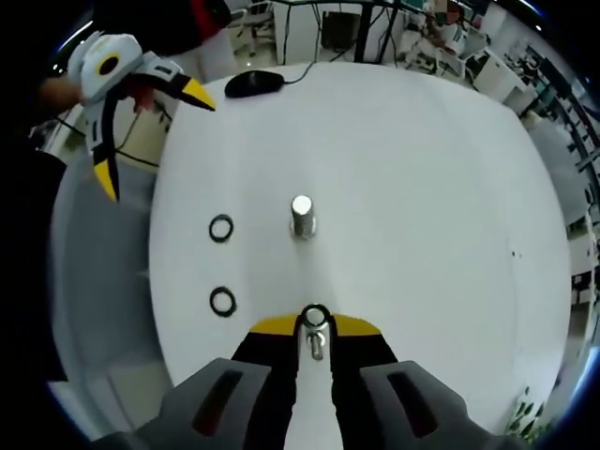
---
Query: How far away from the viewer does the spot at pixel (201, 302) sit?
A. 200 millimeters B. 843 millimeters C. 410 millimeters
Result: A.
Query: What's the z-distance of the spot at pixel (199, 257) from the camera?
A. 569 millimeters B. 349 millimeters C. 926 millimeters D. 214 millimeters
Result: D.
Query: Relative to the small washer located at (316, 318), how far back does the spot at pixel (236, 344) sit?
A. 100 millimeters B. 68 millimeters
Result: B.
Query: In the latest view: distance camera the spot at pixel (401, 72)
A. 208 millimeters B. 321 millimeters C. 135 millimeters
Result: B.
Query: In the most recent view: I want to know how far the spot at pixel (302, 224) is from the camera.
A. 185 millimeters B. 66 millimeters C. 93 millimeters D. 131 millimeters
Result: A.
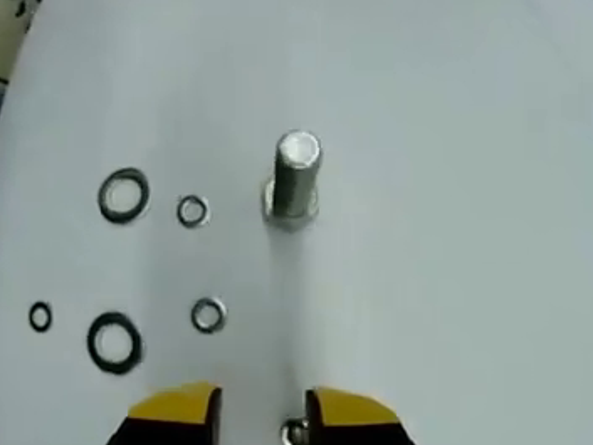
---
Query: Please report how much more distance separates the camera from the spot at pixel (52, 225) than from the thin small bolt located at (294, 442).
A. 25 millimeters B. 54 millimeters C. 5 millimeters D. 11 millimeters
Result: A.
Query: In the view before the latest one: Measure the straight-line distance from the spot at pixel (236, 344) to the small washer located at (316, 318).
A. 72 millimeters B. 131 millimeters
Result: B.
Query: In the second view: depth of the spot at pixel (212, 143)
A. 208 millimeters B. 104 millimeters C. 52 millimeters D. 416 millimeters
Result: A.
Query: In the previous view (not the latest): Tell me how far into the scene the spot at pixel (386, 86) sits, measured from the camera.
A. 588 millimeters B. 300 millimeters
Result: B.
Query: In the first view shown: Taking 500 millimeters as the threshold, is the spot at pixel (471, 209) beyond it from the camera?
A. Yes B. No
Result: B.
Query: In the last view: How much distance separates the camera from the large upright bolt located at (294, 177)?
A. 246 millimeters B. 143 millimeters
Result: B.
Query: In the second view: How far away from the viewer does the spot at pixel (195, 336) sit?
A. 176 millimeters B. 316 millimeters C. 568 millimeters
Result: A.
